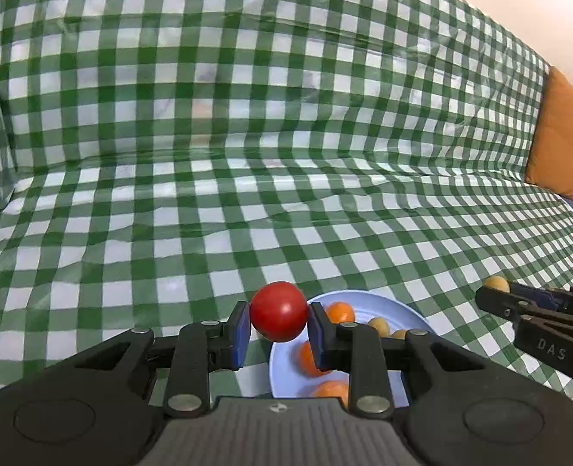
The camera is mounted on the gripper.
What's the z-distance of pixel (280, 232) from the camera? 43.3cm
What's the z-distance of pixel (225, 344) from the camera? 10.1cm
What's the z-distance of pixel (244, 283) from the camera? 36.0cm
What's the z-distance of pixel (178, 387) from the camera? 6.5cm
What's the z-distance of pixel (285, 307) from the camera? 14.4cm
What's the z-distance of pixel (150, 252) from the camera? 35.7cm
